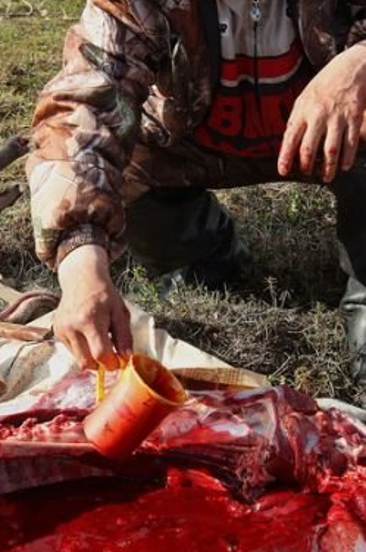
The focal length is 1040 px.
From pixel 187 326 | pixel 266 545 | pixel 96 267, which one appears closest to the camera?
pixel 266 545

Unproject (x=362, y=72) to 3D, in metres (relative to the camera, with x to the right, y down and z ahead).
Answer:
(0.51, -0.58, 2.97)

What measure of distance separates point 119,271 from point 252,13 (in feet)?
4.52

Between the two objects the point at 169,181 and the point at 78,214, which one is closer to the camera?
the point at 78,214

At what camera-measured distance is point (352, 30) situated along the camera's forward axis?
11.0 feet

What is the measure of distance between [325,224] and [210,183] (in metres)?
0.94

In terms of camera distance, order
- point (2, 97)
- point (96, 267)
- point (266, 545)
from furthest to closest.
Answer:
point (2, 97) → point (96, 267) → point (266, 545)

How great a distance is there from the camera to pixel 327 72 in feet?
9.61

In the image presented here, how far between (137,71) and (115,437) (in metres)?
1.41

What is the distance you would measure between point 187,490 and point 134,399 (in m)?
0.46

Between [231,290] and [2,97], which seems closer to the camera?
[231,290]

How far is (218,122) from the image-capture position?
12.0ft

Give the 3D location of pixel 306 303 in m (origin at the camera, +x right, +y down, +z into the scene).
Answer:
(0.48, 0.11, 4.08)

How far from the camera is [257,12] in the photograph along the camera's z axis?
336cm

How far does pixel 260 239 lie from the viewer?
15.1 ft

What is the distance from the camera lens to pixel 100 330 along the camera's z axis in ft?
8.34

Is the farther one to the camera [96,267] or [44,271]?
[44,271]

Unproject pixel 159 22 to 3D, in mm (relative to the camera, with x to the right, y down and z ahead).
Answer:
(-75, -808, 3308)

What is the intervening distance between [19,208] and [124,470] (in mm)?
2644

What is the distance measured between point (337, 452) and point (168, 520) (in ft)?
1.44

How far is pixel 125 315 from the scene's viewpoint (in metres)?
2.63

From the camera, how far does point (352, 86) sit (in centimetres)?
290

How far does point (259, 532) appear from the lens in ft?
7.90
